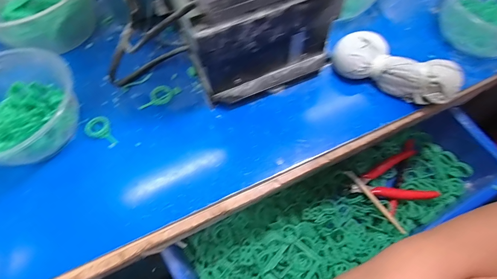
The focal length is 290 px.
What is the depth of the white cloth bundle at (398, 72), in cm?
33.4
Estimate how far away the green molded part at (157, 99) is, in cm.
35.4
